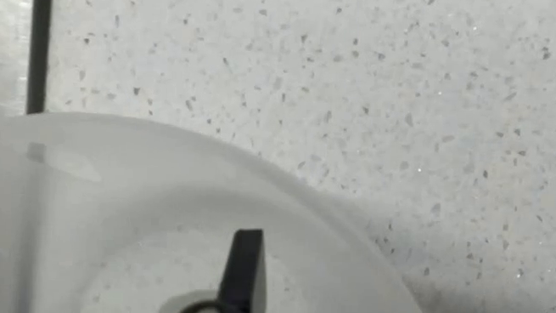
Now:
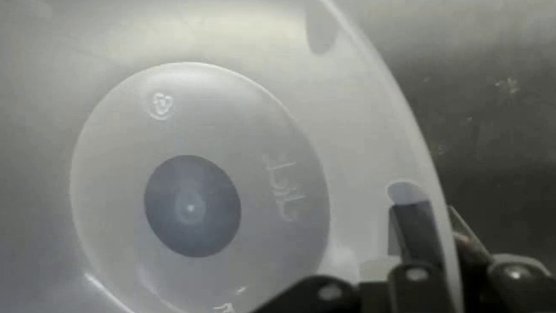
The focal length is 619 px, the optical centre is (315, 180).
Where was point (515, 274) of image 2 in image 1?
on the gripper
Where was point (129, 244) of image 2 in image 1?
out of view
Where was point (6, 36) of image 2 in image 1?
out of view
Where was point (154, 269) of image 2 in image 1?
out of view
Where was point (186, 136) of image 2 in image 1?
out of view
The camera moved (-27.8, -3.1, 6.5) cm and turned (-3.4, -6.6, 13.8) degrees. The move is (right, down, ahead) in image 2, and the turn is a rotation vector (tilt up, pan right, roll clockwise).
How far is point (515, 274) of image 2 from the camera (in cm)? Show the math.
In image 1: it moves with the camera, so can't triangulate
Depth: about 12.6 cm
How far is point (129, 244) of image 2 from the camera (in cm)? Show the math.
In image 1: out of view, so can't triangulate
Depth: about 24.3 cm
